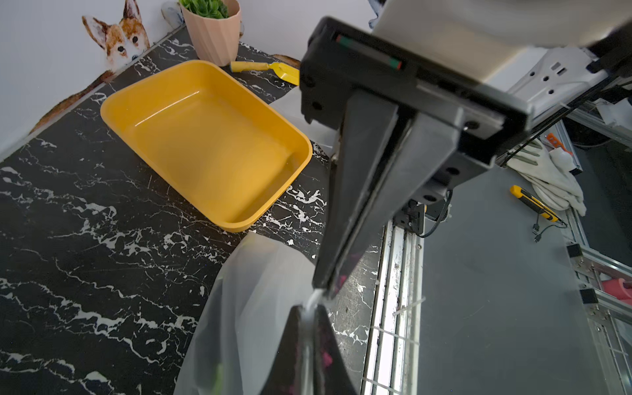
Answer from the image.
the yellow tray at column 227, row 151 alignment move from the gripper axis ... 17.7cm to the left, 5.5cm down
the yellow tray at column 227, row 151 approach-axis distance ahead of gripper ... 40.3cm
